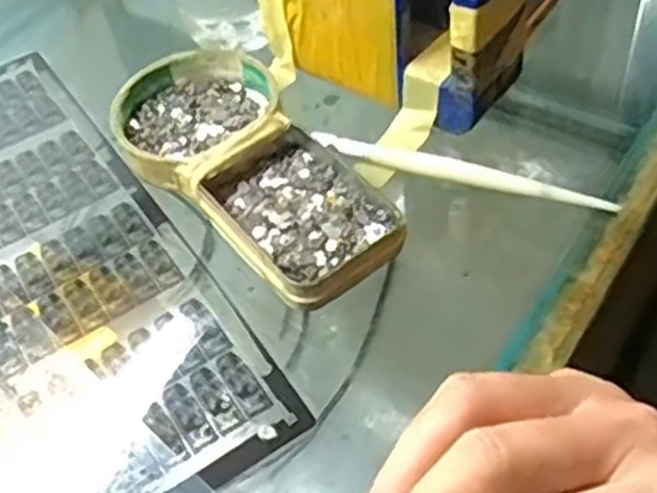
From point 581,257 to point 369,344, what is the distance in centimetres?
19.1

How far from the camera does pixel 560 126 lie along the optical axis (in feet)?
2.053

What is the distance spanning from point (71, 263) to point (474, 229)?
24.5 cm

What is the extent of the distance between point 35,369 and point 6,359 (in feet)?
0.047

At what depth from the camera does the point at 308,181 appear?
0.373m

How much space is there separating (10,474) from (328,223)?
0.162 meters

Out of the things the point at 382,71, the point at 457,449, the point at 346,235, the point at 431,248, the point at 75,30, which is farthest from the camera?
the point at 75,30

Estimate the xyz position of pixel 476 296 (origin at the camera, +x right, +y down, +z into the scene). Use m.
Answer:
(0.093, 0.031, 0.496)

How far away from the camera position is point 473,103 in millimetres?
369

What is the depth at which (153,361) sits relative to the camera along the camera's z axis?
31.7 cm

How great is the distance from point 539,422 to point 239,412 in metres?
0.138

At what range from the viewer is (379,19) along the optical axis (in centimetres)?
37.1

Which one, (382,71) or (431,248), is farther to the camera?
(431,248)

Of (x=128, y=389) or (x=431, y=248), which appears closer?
(x=128, y=389)

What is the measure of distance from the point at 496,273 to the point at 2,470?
1.006 feet

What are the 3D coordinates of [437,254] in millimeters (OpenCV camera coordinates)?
(69, 5, 497)

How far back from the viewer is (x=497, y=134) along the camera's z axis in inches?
24.81

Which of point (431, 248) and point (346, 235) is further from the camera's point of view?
point (431, 248)

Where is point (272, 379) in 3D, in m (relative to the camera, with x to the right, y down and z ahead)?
(-0.022, 0.053, 0.311)

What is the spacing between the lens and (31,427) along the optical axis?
30.3 centimetres

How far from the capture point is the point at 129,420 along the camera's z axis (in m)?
0.302

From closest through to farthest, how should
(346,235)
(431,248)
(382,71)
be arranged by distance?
1. (346,235)
2. (382,71)
3. (431,248)

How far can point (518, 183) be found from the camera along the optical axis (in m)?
0.356
